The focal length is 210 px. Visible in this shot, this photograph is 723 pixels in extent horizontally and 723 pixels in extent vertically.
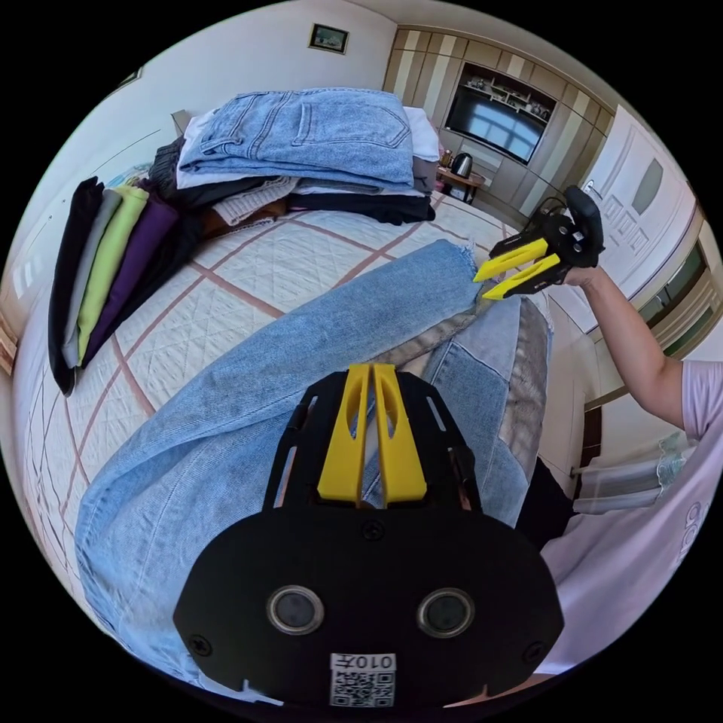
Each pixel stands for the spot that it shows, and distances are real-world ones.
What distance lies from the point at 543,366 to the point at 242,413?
0.414m

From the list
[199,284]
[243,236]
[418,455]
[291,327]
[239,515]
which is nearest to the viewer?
[418,455]

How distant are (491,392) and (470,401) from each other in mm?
37

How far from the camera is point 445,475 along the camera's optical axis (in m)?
0.064

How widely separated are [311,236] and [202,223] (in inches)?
8.07

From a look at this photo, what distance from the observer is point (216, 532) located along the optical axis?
0.125m

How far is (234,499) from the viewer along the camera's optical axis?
0.143m

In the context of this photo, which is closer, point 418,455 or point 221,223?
point 418,455

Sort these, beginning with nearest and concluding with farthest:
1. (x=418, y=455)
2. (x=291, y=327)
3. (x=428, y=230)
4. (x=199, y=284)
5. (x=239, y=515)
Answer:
(x=418, y=455), (x=239, y=515), (x=291, y=327), (x=199, y=284), (x=428, y=230)

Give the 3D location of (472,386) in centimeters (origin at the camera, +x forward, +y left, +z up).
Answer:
(22.7, -12.8, -2.2)

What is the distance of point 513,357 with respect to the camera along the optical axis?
0.255 metres

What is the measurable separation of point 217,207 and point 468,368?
0.485 m

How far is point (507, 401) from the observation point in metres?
0.227

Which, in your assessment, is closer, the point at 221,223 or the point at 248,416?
the point at 248,416

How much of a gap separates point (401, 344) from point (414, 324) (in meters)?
0.030

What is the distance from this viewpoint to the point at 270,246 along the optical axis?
0.308 meters

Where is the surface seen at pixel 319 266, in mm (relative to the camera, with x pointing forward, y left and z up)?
(292, 66, 152)

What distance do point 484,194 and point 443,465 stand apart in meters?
3.786

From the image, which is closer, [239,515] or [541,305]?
[239,515]

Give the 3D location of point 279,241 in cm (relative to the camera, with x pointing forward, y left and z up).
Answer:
(31.7, 14.8, 22.3)

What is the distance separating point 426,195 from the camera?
1.104 feet

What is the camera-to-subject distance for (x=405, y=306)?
244mm

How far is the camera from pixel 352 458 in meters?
0.072
